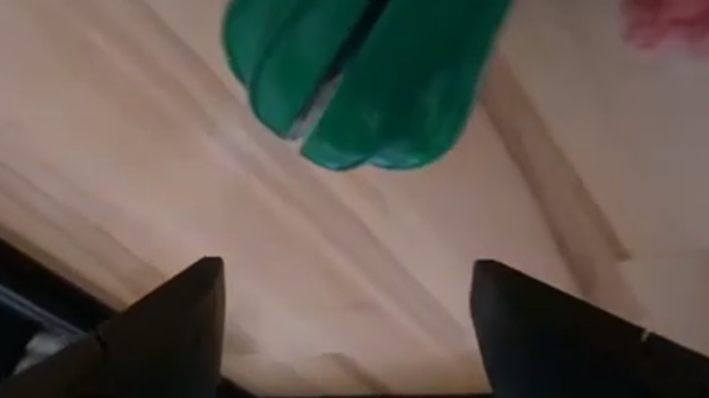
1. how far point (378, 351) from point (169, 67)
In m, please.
0.180 m.
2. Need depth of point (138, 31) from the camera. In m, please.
0.149 m.
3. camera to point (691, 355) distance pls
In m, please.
0.074 m.
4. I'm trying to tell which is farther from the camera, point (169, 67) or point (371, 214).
Point (371, 214).
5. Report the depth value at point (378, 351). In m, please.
0.286 m.
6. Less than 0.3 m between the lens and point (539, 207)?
Yes.
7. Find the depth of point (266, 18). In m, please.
0.098 m.
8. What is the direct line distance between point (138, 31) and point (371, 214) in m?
0.092 m.
